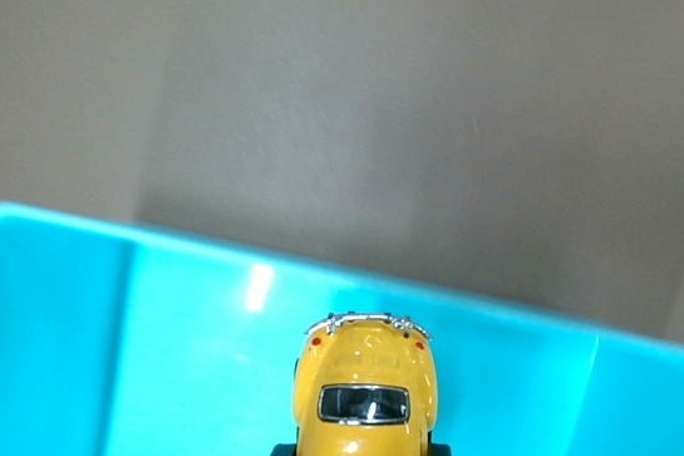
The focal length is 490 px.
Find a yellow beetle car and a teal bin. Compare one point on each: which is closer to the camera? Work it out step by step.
Yellow beetle car: at (367, 388), depth ≈ 14.3 cm
Teal bin: at (143, 348), depth ≈ 29.6 cm
Comparison: 14.3 < 29.6
Closer to the camera: yellow beetle car
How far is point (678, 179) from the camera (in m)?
0.301
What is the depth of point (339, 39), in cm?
27.5
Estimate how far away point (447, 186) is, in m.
0.292
